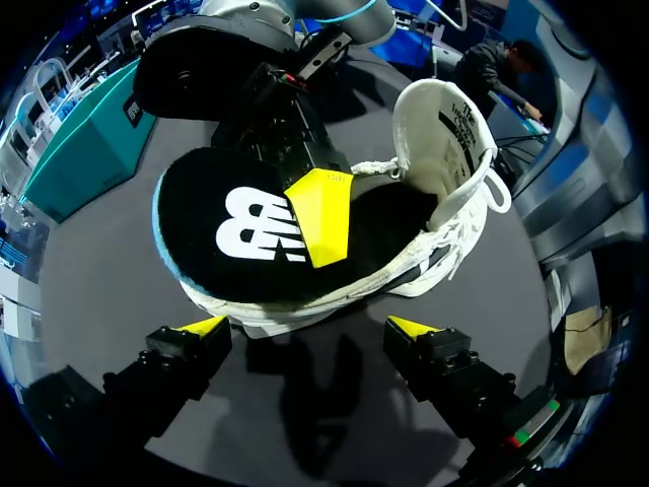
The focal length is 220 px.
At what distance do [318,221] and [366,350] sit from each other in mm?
143

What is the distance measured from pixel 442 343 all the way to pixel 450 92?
0.106 m

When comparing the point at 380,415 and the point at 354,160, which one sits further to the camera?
the point at 354,160

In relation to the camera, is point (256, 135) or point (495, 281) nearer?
point (256, 135)

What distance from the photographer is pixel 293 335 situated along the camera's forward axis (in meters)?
0.175

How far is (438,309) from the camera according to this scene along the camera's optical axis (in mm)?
187

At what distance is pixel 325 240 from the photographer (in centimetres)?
8.6

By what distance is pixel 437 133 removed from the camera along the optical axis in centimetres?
9.5

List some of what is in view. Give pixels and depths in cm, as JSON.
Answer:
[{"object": "insole", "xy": [243, 229], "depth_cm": 7.2}]

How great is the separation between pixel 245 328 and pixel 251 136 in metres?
0.149

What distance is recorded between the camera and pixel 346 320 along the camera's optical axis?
0.183 meters

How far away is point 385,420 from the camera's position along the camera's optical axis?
14.3cm

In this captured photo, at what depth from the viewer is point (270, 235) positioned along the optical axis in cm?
7.9

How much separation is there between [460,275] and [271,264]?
0.221 m

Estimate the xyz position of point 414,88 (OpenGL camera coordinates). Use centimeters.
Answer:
(4.7, 7.5, -7.7)

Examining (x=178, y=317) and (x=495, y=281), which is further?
(x=495, y=281)

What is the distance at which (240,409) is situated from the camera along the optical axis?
0.143 m

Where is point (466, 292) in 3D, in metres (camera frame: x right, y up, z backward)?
(0.168, -0.056, -0.194)
